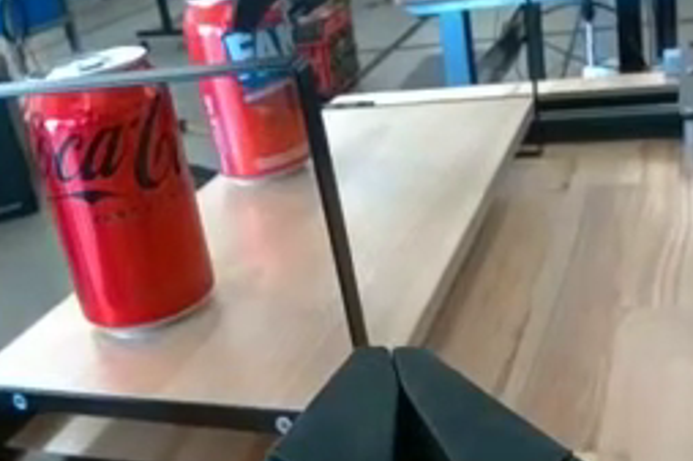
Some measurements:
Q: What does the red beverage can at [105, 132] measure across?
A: Probably around 6.3 cm.
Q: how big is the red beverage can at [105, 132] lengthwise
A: I'd guess 11.1 cm.
